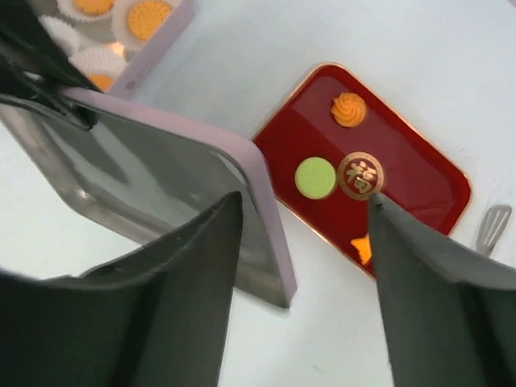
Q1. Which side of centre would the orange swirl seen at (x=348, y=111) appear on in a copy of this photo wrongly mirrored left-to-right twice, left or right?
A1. right

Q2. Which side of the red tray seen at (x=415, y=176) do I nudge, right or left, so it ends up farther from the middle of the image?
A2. left

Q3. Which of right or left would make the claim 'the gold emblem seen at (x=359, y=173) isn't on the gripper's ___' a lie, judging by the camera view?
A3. right

